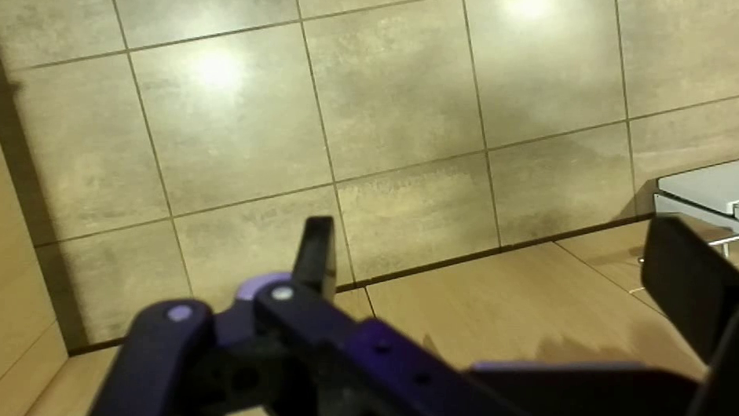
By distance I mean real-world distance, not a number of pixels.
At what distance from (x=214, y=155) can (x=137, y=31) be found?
0.287 m

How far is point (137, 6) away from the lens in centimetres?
114.3

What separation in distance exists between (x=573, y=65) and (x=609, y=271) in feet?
1.612

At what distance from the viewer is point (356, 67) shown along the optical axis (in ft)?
3.973

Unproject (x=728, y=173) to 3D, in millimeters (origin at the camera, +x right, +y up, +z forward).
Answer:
(824, 80, 1300)

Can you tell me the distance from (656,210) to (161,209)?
1128 millimetres

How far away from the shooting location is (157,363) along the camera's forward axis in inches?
3.80

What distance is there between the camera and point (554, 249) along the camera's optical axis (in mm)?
1171

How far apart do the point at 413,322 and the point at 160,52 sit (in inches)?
28.86

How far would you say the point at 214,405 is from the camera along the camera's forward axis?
0.115 meters

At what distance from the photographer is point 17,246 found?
1111 mm

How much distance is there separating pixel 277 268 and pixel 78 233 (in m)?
0.415

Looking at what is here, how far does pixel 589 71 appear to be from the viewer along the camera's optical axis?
127.0cm

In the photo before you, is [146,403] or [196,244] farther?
[196,244]

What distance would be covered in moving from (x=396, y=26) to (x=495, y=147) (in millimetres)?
345

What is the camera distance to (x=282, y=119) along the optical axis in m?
1.213

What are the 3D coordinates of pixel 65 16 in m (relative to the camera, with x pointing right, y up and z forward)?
(-0.596, 0.378, 1.133)

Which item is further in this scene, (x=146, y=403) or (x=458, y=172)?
(x=458, y=172)

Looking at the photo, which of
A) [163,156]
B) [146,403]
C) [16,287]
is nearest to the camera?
[146,403]

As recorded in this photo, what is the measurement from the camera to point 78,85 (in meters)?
1.162

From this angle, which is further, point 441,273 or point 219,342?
point 441,273

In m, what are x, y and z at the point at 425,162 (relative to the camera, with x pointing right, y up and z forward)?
(0.123, 0.100, 1.265)

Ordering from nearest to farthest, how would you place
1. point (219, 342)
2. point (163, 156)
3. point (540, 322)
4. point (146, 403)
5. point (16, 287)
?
point (146, 403) → point (219, 342) → point (540, 322) → point (16, 287) → point (163, 156)
